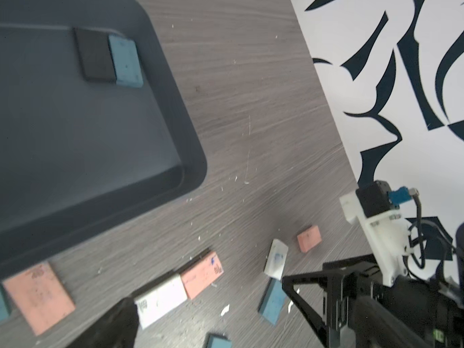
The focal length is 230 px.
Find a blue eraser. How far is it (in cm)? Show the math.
Position in the image: (126, 61)
Opposite edges: (113, 63), (138, 58)
Span in the image = √((138 − 113)² + (63 − 58)²) = 25 px
Actual span ≈ 2.5 cm
Depth = focal length × actual span / span in the image = 230 × 2.5 / 25 = 23.0 cm
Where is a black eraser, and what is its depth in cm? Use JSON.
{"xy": [96, 55], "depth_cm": 21.1}
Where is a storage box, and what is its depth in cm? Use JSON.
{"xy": [16, 129], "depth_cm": 17.6}
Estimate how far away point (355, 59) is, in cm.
48.6
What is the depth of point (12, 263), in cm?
15.5
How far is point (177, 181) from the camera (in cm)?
25.0
